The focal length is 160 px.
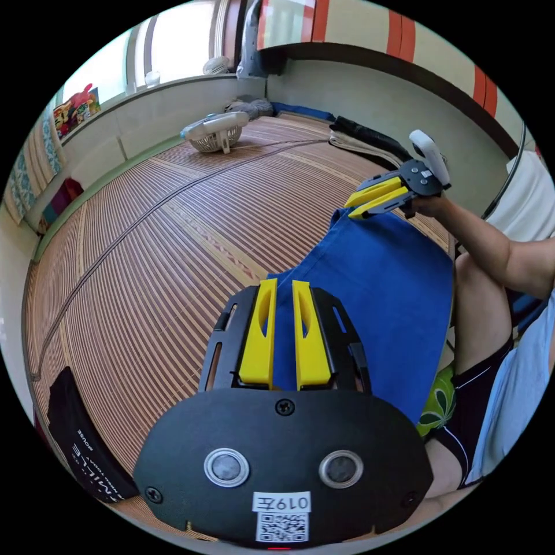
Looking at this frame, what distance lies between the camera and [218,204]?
1.312 ft

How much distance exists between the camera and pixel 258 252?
331mm

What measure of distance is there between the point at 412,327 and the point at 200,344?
0.423 meters

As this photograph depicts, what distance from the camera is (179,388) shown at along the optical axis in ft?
0.661

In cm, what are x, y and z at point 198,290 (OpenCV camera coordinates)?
(-15.4, 1.4, 28.1)

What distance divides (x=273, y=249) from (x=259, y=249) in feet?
0.096

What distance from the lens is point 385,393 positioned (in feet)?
0.701

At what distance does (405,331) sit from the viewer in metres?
0.274

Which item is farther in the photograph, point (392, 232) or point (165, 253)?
point (392, 232)

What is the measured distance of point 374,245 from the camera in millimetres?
360

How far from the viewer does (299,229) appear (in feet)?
1.224

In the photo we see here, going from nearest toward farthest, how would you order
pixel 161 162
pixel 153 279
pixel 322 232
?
pixel 153 279 < pixel 322 232 < pixel 161 162

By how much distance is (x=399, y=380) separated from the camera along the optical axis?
0.227 m

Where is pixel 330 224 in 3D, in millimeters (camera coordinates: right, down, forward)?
(123, -147, 379)

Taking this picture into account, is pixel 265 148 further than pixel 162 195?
Yes

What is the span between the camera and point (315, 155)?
62.9 cm

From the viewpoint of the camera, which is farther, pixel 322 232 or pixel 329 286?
pixel 322 232

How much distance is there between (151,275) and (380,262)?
52.3 centimetres

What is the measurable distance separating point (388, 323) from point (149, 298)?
48.6 cm

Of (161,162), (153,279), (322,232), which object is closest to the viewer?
(153,279)

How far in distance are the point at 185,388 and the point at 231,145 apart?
1.068 m

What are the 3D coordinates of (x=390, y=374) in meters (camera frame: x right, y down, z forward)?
(0.203, 0.169, 0.232)

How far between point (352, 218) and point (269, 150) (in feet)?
1.971
